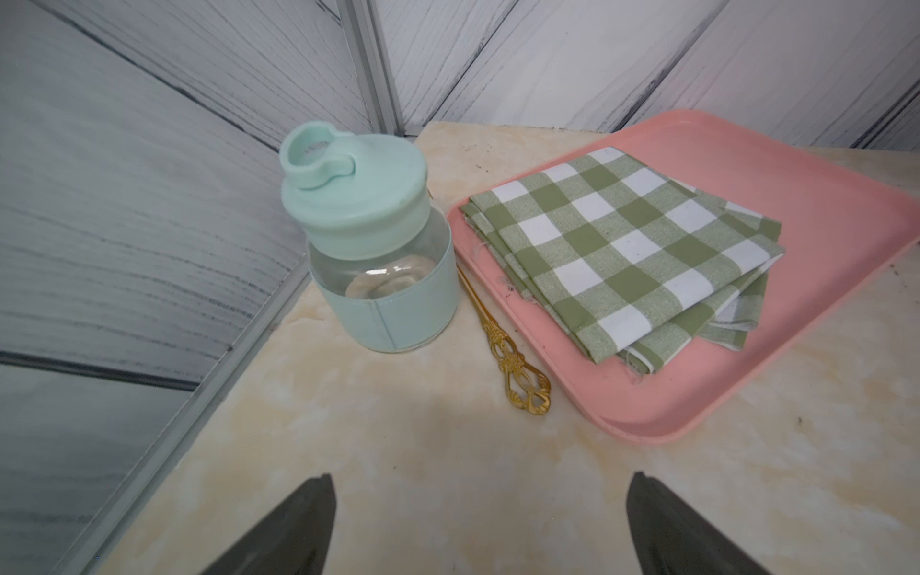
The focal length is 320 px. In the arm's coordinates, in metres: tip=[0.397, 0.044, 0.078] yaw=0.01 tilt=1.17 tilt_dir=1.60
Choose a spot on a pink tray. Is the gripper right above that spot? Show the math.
Pink tray: at (851, 220)
Going straight down, the gripper lands at: (479, 525)
Error right in the picture ≈ 0.279 m
Error up in the picture ≈ 0.175 m
Picture right, in the arm's axes = (cos(yaw), sin(yaw)) = (cos(0.01), sin(0.01)) = (1.000, 0.010)
Picture up, in the arm's axes = (-sin(yaw), cos(yaw)) = (-0.010, 1.000)
Move = error right × picture right + error up × picture up = 0.279 × (1.000, 0.010) + 0.175 × (-0.010, 1.000) = (0.277, 0.178) m
Target = tip + move = (0.397, 0.044) + (0.277, 0.178) = (0.674, 0.222) m
Distance to move = √(0.277² + 0.178²) = 0.329 m
Lined up (within 0.02 m)? 0.329 ≥ 0.02, so no
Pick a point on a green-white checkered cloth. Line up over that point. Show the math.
Green-white checkered cloth: at (621, 246)
Going straight down, the gripper lands at: (479, 525)
Error right in the picture ≈ 0.102 m
Error up in the picture ≈ 0.150 m
Picture right, in the arm's axes = (cos(yaw), sin(yaw)) = (cos(0.01), sin(0.01)) = (1.000, 0.010)
Picture up, in the arm's axes = (-sin(yaw), cos(yaw)) = (-0.010, 1.000)
Move = error right × picture right + error up × picture up = 0.102 × (1.000, 0.010) + 0.150 × (-0.010, 1.000) = (0.100, 0.151) m
Target = tip + move = (0.397, 0.044) + (0.100, 0.151) = (0.497, 0.195) m
Distance to move = √(0.100² + 0.151²) = 0.181 m
Lined up already (within 0.02 m)? 0.181 ≥ 0.02, so no
